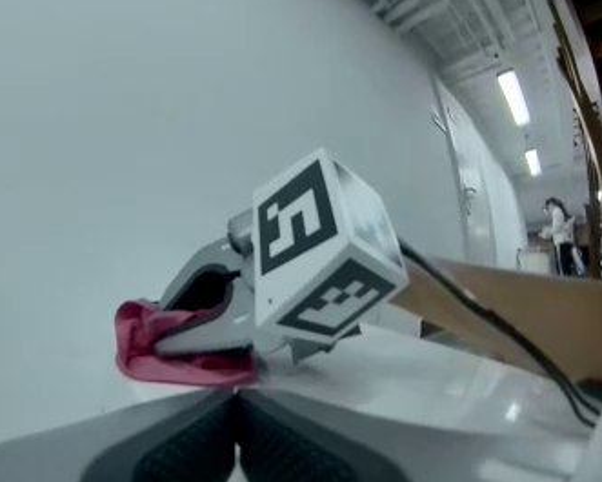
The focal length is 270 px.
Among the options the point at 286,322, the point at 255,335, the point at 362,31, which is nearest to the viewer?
the point at 286,322

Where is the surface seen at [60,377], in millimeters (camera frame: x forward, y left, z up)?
(371, 458, -277)

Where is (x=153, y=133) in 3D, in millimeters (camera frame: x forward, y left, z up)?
(599, 358, 279)

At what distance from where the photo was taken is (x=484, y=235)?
8.488 ft

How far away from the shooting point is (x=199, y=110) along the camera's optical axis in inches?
27.61

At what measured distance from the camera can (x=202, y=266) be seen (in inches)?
8.24

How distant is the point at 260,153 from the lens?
82.8 centimetres

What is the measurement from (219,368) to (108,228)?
0.476 m

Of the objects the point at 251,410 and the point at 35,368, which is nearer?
the point at 251,410

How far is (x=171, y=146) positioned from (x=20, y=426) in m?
0.736

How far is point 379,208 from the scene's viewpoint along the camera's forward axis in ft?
0.569

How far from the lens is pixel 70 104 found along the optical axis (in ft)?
1.506

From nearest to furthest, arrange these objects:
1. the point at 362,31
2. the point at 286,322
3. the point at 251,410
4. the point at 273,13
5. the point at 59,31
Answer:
the point at 251,410, the point at 286,322, the point at 59,31, the point at 273,13, the point at 362,31

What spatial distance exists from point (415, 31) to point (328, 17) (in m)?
1.458

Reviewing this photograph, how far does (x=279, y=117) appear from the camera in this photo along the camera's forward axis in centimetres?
91.1

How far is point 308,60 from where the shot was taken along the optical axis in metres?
1.104

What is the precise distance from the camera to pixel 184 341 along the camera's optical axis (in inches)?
7.21

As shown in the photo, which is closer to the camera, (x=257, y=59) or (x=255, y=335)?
(x=255, y=335)

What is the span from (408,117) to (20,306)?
6.739 feet

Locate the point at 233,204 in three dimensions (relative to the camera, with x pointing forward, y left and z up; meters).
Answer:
(0.729, 0.180, 0.101)

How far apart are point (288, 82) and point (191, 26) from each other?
40.4cm

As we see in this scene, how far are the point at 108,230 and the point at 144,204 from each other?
0.345ft

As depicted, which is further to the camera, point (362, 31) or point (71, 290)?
point (362, 31)
